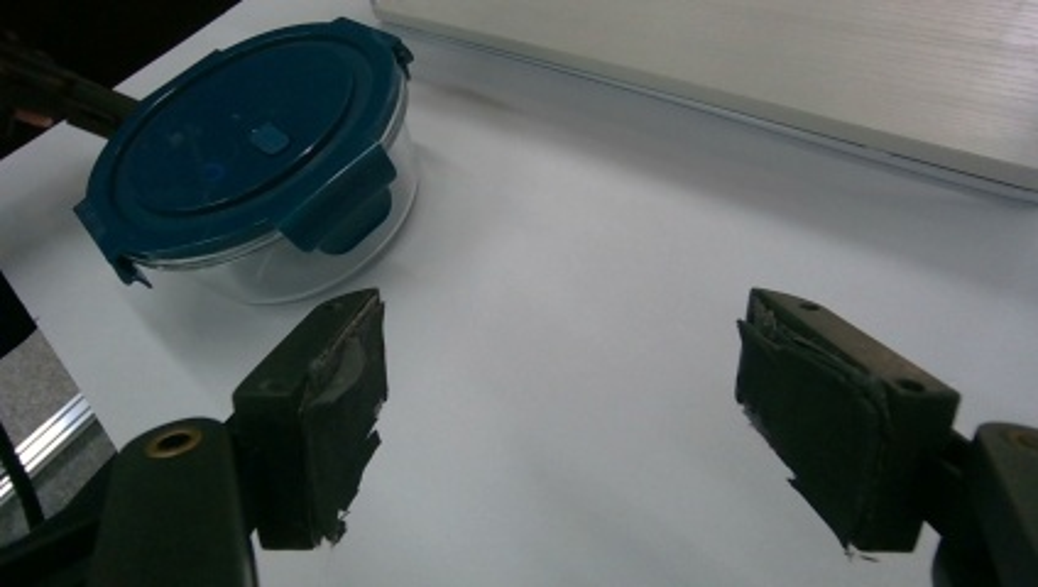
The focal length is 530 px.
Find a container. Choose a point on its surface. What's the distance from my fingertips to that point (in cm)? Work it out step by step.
Where the fingertips would meet: at (560, 324), depth ≈ 11.2 cm
Container: at (258, 157), depth ≈ 21.3 cm
Ahead = object depth - fingertip depth = 21.3 - 11.2 = 10.1 cm
Right of the fingertips ≈ -11.3 cm
Down from the fingertips ≈ -6.1 cm
Total distance = sqrt(ahead^2 + right^2 + down^2) = sqrt(10.1^2 + (-11.3)^2 + (-6.1)^2) = 16.3 cm
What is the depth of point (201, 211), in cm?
20.5
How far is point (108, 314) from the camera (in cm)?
28.1
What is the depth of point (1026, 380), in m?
0.170
